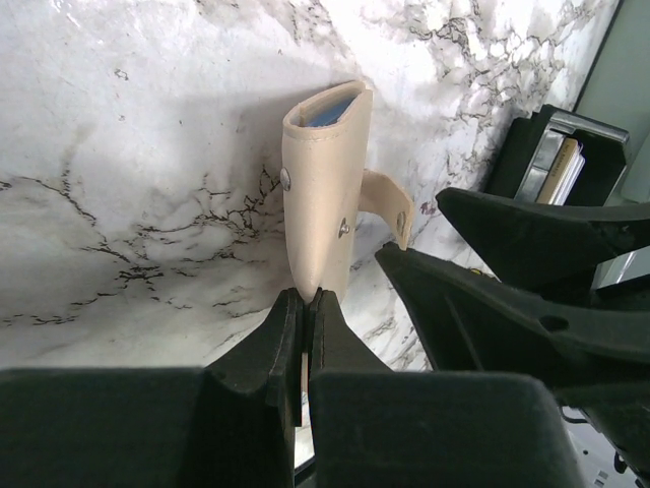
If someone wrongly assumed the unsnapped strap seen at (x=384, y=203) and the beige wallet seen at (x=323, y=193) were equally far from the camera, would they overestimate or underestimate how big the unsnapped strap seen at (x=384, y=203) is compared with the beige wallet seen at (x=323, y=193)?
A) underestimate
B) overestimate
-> A
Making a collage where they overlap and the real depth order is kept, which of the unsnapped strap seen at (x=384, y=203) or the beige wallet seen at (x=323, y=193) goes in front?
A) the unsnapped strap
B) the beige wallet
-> B
